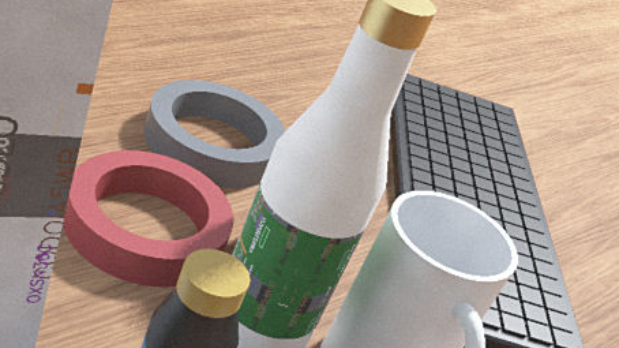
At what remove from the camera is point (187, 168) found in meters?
0.607

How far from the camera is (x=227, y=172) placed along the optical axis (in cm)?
63.8

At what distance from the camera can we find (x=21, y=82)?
298 millimetres

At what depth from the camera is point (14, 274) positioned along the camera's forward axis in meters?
0.351

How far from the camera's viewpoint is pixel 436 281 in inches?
18.10

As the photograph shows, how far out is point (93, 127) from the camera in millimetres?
650

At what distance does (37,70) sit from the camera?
29.8 centimetres

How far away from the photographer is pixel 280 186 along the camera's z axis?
43.6 cm
